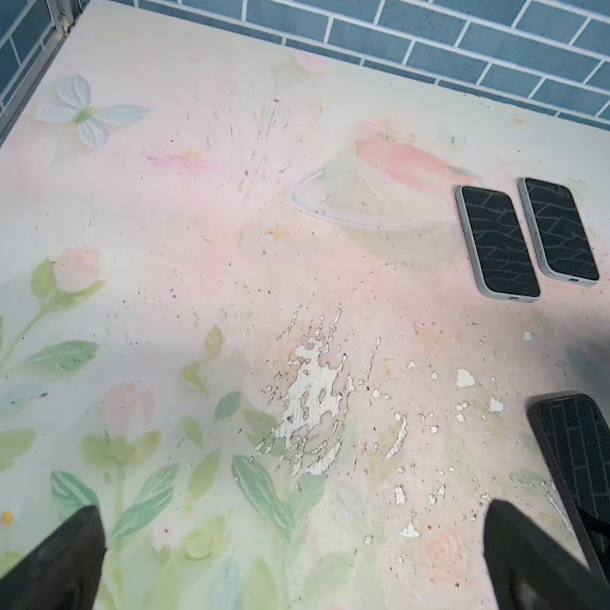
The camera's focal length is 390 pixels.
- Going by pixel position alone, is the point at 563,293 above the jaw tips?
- yes
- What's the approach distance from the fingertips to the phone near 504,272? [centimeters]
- 33.9 cm
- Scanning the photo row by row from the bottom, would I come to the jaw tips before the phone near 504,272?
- yes
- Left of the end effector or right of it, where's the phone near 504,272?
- right
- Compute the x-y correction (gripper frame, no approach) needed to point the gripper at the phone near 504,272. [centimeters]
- right by 24.7 cm / down by 8.7 cm
